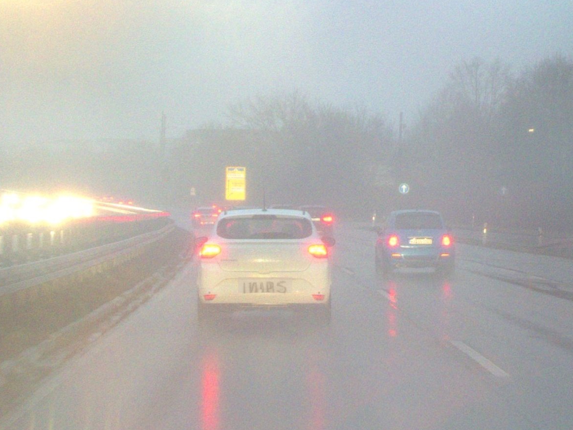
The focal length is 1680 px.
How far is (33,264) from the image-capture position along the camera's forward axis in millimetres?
22747

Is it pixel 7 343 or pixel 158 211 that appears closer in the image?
pixel 7 343

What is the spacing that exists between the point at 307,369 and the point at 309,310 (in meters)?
0.70

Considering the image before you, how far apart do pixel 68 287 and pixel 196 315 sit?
21.8 feet

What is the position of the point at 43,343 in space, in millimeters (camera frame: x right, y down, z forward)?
(-2607, 1364, 17998)

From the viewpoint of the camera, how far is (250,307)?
20.2m

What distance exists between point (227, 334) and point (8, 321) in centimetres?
264

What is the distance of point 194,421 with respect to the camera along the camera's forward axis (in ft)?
66.2

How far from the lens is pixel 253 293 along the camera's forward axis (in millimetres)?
20186

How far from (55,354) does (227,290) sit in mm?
3659

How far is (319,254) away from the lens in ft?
66.5

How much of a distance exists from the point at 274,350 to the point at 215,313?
833mm

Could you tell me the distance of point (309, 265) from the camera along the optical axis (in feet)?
66.6

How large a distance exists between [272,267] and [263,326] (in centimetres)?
72

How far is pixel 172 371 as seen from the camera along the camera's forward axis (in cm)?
2025

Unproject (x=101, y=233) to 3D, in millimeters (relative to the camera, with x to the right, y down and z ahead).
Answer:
(-3516, 340, 31894)

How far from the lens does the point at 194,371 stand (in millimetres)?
20256

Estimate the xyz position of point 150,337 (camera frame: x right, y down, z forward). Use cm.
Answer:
(-162, 146, 2007)

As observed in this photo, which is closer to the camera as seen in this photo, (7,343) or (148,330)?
(7,343)

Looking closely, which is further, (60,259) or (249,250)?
(60,259)

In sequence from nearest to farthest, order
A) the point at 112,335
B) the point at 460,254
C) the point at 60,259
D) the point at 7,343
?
the point at 7,343
the point at 112,335
the point at 60,259
the point at 460,254

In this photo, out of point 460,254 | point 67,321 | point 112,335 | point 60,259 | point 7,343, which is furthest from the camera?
point 460,254

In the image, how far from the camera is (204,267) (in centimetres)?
2019
